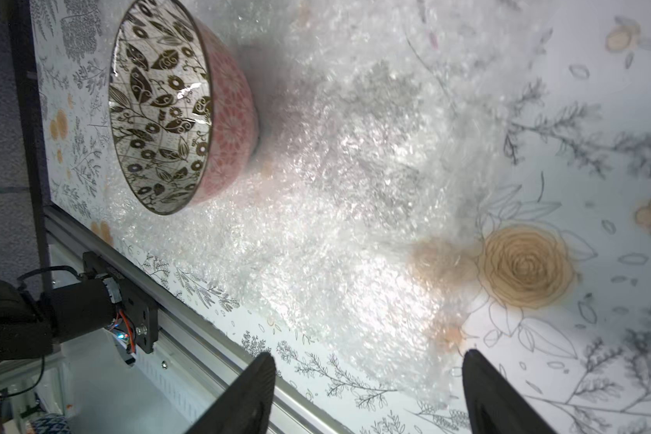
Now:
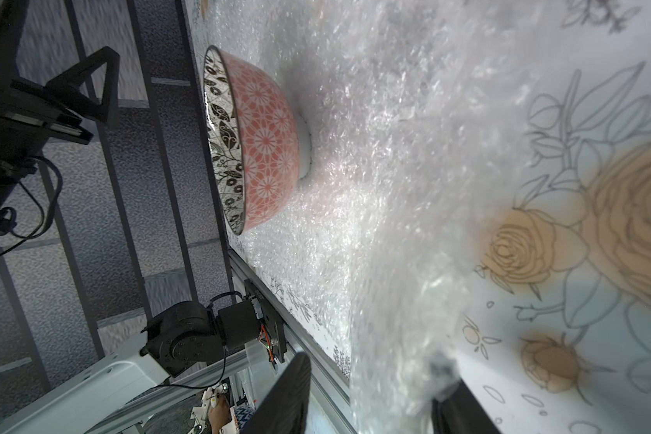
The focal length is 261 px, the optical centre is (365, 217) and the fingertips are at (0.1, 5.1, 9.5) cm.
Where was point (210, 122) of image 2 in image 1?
[118, 63]
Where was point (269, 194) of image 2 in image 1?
[220, 181]
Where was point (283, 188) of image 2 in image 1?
[233, 176]
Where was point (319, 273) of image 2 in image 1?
[244, 260]
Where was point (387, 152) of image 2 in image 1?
[355, 175]
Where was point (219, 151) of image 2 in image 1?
[124, 102]
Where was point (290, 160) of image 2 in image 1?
[247, 151]
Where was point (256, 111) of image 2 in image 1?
[228, 97]
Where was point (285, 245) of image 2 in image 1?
[191, 224]
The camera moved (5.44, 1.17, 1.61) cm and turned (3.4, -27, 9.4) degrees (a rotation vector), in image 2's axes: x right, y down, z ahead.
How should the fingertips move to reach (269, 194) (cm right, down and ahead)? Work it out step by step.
Same point in image 1: (220, 181)
Lens distortion: small
Corrected for the turn = (220, 181) rotated by (-3.4, 27, -9.4) degrees = (353, 212)
Disparity in x = 353 - 269 = 84 px
Pixels from centre = 353 - 365 = -12 px
Depth = (focal length * move right - pixels from centre * move ahead) / disparity = (261 * 5.44 - (-12) * 1.61) / 84 = (1419.84 - (-19.32)) / 84 = 1439.16 / 84 = 17.1 cm
Right of the camera = (x - centre x) * depth / focal length = (269 - 365) * 17.1 / 261 = -6.3 cm
Down from the camera = (y - centre y) * depth / focal length = (194 - 217) * 17.1 / 261 = -1.5 cm
From the fingertips = (right, down, depth) - fingertips = (-6.3, -1.5, 17.1) - (0.1, 5.1, 9.5) = (-6.4, -6.6, 7.6) cm
If I closed now, would that point be between the fingertips? no
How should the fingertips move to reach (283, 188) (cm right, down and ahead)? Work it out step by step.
Same point in image 1: (233, 176)
Lens distortion: small
Corrected for the turn = (233, 176) rotated by (-3.4, 27, -9.4) degrees = (363, 206)
Disparity in x = 363 - 283 = 80 px
Pixels from centre = 363 - 365 = -2 px
Depth = (focal length * move right - pixels from centre * move ahead) / disparity = (261 * 5.44 - (-2) * 1.61) / 80 = (1419.84 - (-3.22)) / 80 = 1423.06 / 80 = 17.8 cm
Right of the camera ≈ -5.5 cm
Down from the camera ≈ -1.8 cm
From the fingertips = (right, down, depth) - fingertips = (-5.5, -1.8, 17.8) - (0.1, 5.1, 9.5) = (-5.6, -6.9, 8.3) cm
If I closed now, would that point be between the fingertips? no
